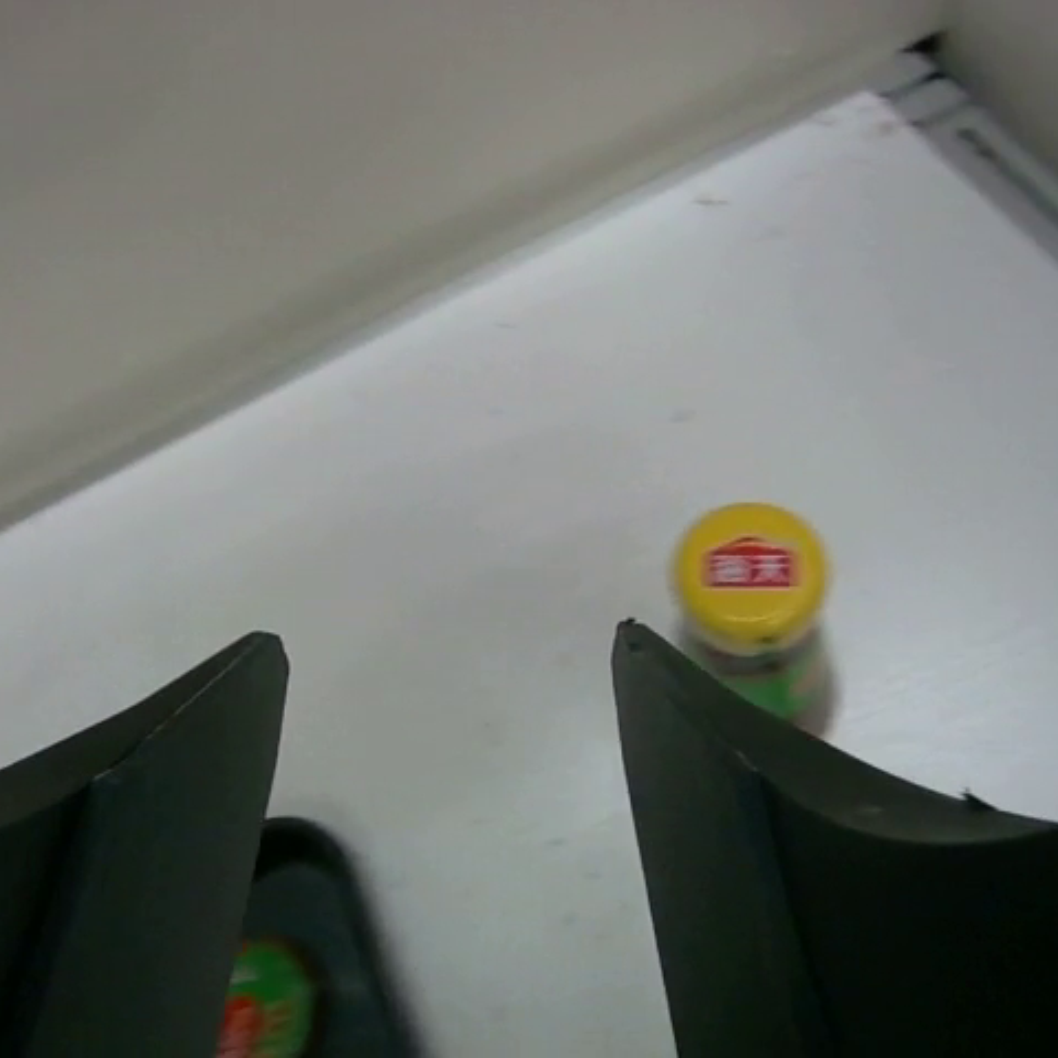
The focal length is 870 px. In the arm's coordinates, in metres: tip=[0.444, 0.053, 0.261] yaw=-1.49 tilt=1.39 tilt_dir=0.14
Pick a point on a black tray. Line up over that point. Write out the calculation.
Black tray: at (307, 904)
Going straight down, the gripper lands at: (651, 859)
Offset right in the image ≈ -0.148 m
Offset up in the image ≈ -0.011 m
Image right, in the arm's axes = (cos(yaw), sin(yaw)) = (cos(-1.49), sin(-1.49)) = (0.081, -0.997)
Image up, in the arm's axes = (-sin(yaw), cos(yaw)) = (0.997, 0.081)
Move = offset right · image right + offset up · image up = -0.148 · (0.081, -0.997) + (-0.011) · (0.997, 0.081) = (-0.023, 0.147) m
Goal = tip + move = (0.444, 0.053) + (-0.023, 0.147) = (0.421, 0.200) m
Distance to move = √((-0.023)² + 0.147²) = 0.149 m
Lined up before the move (within 0.02 m)? 0.149 ≥ 0.02, so no
